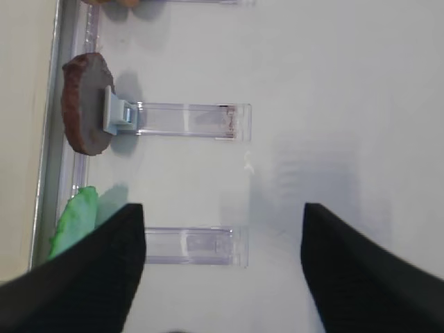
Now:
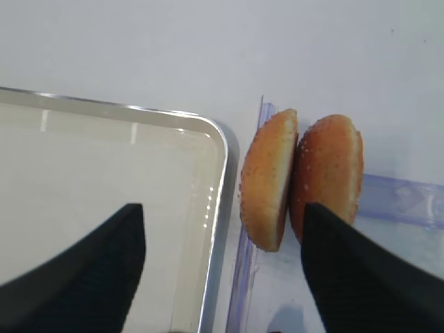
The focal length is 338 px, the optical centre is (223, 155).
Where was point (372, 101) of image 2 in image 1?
out of view
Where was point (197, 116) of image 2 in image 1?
out of view
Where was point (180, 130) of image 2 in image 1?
out of view
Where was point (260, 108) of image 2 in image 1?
out of view
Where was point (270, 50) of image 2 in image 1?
out of view
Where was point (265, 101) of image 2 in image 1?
out of view
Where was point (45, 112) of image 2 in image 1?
out of view
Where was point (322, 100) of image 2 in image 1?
out of view
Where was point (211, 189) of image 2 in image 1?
out of view
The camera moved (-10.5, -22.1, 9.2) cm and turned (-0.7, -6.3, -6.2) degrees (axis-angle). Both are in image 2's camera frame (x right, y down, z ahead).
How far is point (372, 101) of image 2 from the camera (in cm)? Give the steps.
Same point in image 1: out of view, so can't triangulate
Depth ~ 28.1 cm
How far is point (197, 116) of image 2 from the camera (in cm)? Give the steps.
Same point in image 1: out of view, so can't triangulate
Depth ~ 26.9 cm
